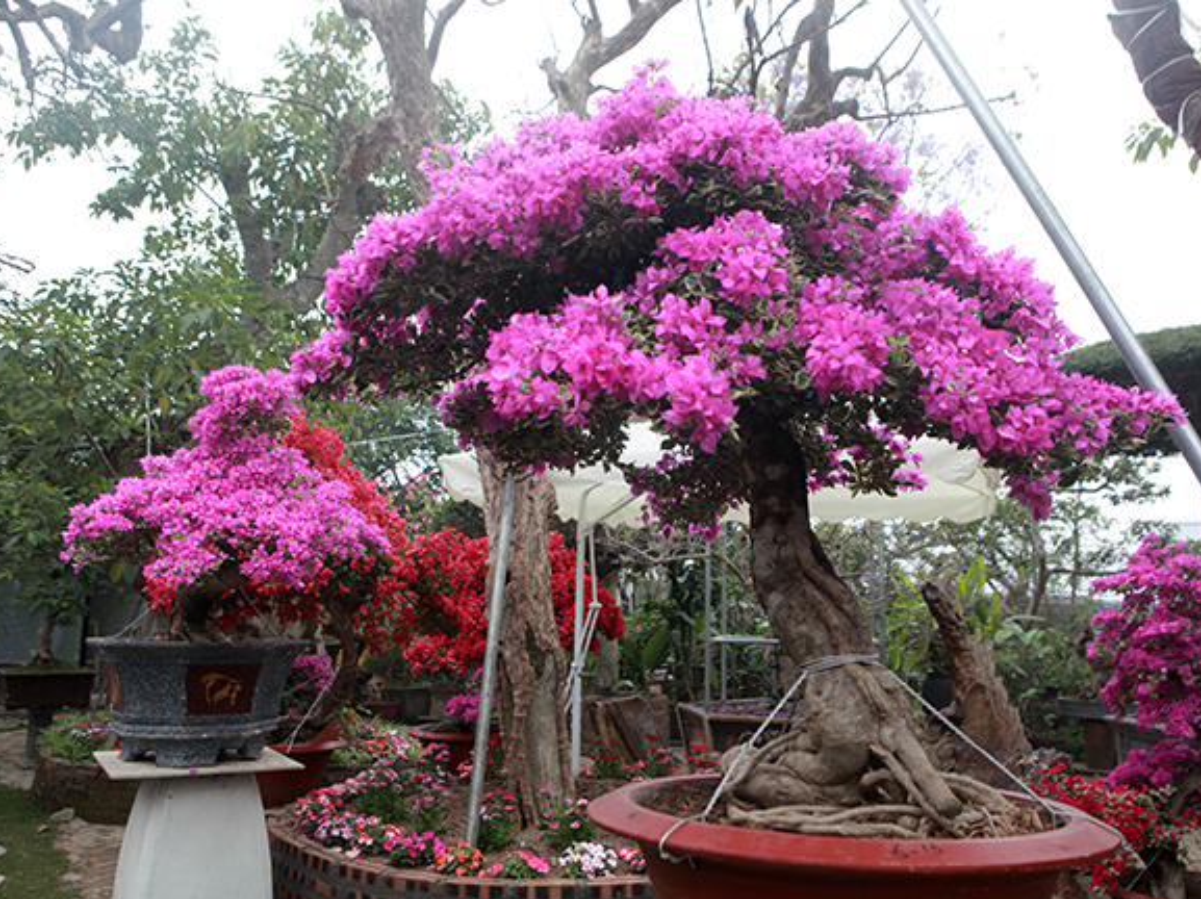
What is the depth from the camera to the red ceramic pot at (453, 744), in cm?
464.8
